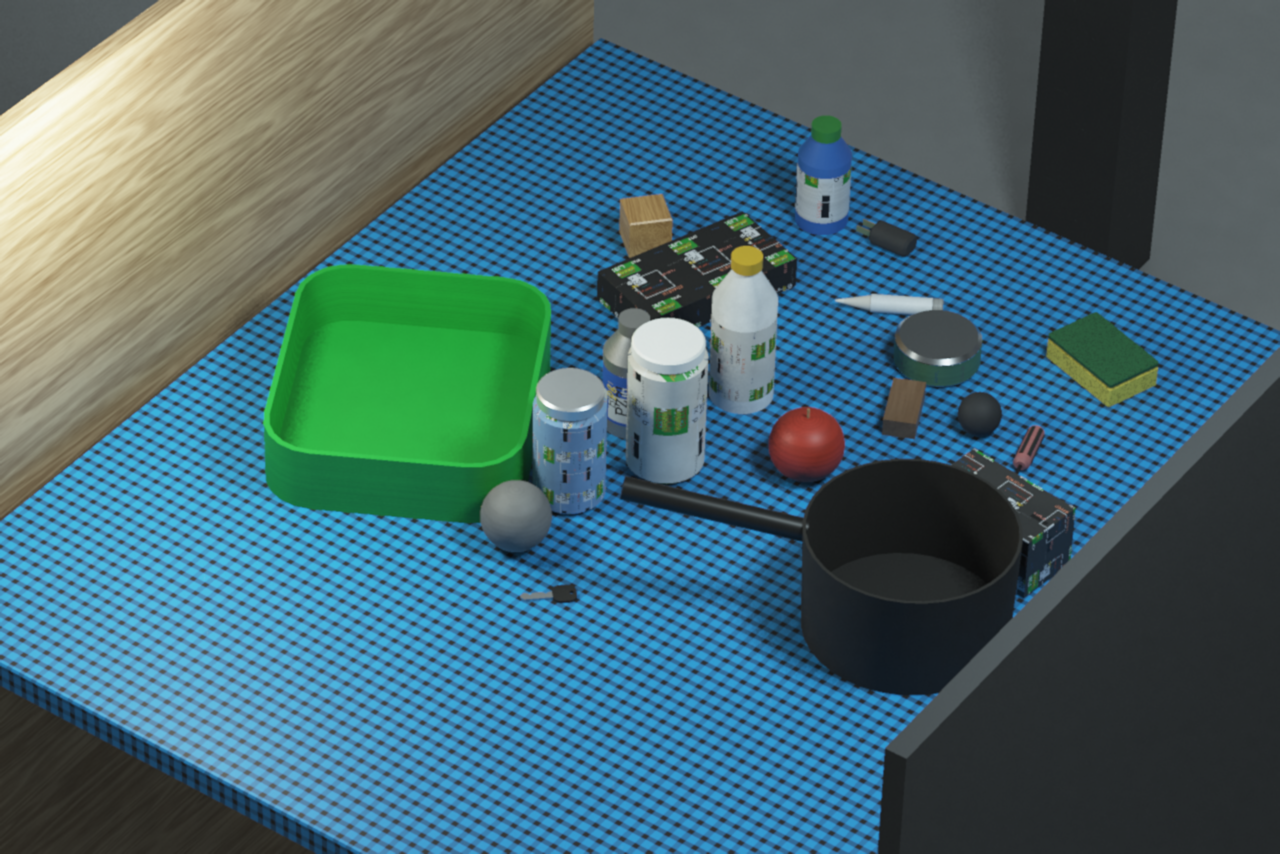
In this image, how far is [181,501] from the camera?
4.850 m

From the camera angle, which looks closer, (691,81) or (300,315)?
(300,315)

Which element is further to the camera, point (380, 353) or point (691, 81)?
point (691, 81)

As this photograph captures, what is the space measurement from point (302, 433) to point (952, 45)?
7.567ft

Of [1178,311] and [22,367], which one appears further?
[1178,311]

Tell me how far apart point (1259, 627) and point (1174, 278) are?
7.016ft

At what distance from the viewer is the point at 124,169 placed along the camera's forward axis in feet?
15.737

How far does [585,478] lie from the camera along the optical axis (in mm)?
4816

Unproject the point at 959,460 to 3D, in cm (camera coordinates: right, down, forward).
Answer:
(29.9, 3.1, 481.1)

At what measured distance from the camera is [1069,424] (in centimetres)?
496.4

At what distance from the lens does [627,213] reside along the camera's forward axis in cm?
513.3

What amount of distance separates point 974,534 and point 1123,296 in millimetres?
456

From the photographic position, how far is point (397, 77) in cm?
515.0

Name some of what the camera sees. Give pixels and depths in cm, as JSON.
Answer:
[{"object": "key", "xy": [556, 594], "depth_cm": 475.6}, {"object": "jar", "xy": [570, 440], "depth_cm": 478.1}]

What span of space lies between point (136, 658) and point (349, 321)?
1.703ft

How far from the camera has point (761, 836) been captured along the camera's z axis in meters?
4.522

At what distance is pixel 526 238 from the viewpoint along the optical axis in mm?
5169

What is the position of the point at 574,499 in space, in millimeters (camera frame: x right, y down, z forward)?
(-61, 68, 4828)
